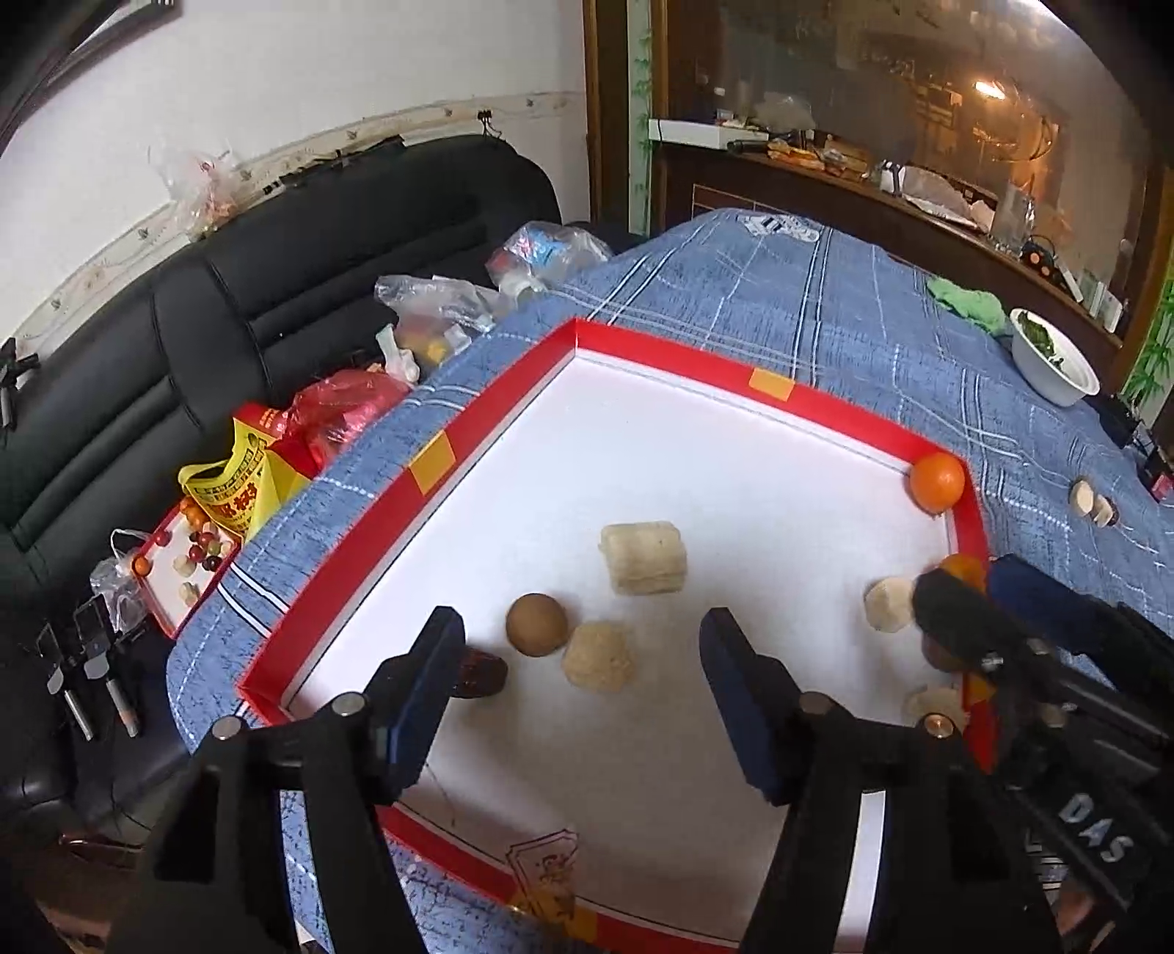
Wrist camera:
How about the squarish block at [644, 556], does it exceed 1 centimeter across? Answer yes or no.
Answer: Yes
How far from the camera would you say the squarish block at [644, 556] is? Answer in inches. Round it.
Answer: It's 6 inches away.
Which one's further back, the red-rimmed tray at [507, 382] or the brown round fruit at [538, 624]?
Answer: The red-rimmed tray.
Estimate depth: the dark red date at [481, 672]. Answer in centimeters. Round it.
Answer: I'd say 13 centimeters.
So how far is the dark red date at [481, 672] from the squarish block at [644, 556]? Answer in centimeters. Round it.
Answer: It's about 7 centimeters.
